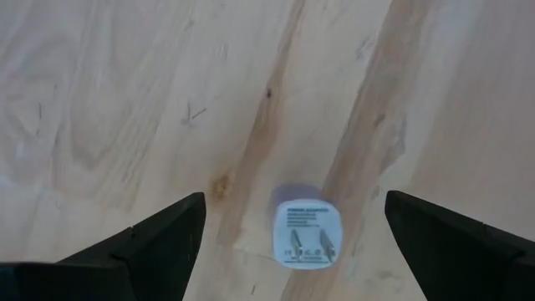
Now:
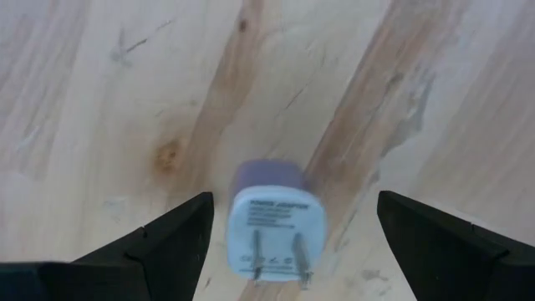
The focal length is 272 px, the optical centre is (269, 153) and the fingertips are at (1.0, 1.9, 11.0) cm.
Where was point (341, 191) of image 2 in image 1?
[351, 205]
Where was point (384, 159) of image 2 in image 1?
[381, 176]
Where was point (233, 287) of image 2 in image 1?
[276, 288]
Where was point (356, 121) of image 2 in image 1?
[356, 150]
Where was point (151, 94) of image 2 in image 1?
[208, 145]
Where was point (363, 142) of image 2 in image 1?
[363, 165]
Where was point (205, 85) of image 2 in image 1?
[245, 136]
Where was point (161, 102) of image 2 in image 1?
[215, 150]
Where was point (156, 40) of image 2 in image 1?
[211, 109]
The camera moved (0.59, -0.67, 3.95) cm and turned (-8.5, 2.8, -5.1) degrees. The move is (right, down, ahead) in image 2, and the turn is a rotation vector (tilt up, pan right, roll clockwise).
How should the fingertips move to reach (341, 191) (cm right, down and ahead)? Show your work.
Match in image 1: (351, 205)
Lens distortion: small
With the camera's turn undone = (351, 205) rotated by (8.5, -2.8, 5.1) degrees = (332, 170)
Shift in y = 170 - 191 = -21 px
Pixels from centre = 170 - 153 = 17 px
Depth = (focal length * move down - pixels from centre * move ahead) / shift = (272 * (-0.67) - 17 * 3.95) / (-21) = (-182.24 - 67.15) / (-21) = -249.39 / (-21) = 11.9 cm
Right of the camera = (x - centre x) * depth / focal length = (341 - 269) * 11.9 / 272 = 3.2 cm
Down from the camera = (y - centre y) * depth / focal length = (191 - 153) * 11.9 / 272 = 1.7 cm
From the fingertips = (right, down, depth) - fingertips = (3.2, 1.7, 11.9) - (1.0, 1.9, 11.0) = (2.2, -0.2, 0.9) cm
Between the fingers? maybe
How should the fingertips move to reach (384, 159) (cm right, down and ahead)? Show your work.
Match in image 1: (381, 176)
Lens distortion: small
With the camera's turn undone = (381, 176) rotated by (8.5, -2.8, 5.1) degrees = (365, 145)
Shift in x = 365 - 384 = -19 px
Pixels from centre = 365 - 269 = 96 px
Depth = (focal length * move right - pixels from centre * move ahead) / shift = (272 * 0.59 - 96 * 3.95) / (-19) = (160.48 - 379.2) / (-19) = -218.72 / (-19) = 11.5 cm
Right of the camera = (x - centre x) * depth / focal length = (384 - 269) * 11.5 / 272 = 4.9 cm
Down from the camera = (y - centre y) * depth / focal length = (159 - 153) * 11.5 / 272 = 0.3 cm
From the fingertips = (right, down, depth) - fingertips = (4.9, 0.3, 11.5) - (1.0, 1.9, 11.0) = (3.9, -1.6, 0.5) cm
Between the fingers? maybe
